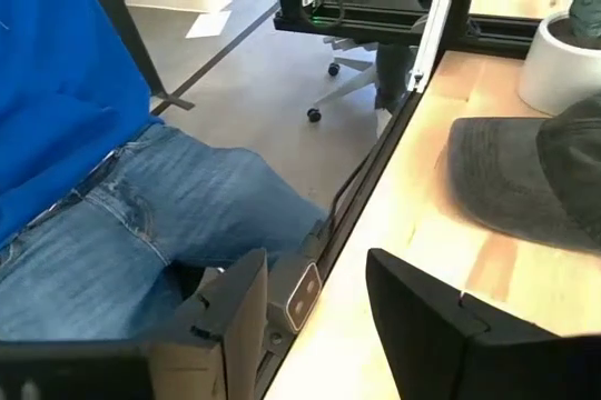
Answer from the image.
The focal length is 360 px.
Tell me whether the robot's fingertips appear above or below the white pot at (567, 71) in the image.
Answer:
Below.
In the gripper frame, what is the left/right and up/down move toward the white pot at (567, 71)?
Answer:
27 cm right and 5 cm up.
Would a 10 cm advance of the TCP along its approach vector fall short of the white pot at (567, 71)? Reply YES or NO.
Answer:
YES.
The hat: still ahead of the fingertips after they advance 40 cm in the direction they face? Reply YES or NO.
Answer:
NO.
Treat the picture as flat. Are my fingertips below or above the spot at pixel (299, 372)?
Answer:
Above.
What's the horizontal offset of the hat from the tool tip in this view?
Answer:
21 cm right.
